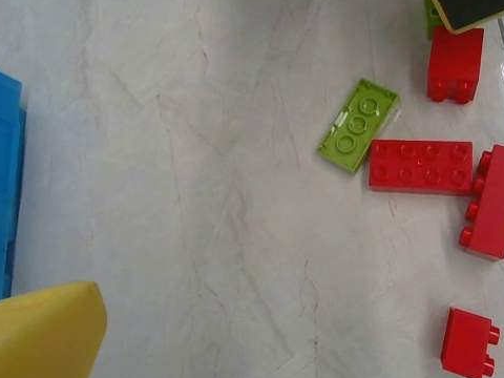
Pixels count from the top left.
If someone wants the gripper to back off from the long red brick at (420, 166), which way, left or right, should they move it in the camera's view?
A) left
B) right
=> A) left
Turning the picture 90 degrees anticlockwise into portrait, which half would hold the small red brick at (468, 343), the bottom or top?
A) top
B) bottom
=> A) top
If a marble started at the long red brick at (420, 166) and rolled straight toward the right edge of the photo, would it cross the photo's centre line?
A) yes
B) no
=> B) no
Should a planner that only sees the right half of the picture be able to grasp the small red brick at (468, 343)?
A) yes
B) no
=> A) yes
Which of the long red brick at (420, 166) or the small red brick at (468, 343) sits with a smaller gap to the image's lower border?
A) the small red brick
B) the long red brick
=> A) the small red brick
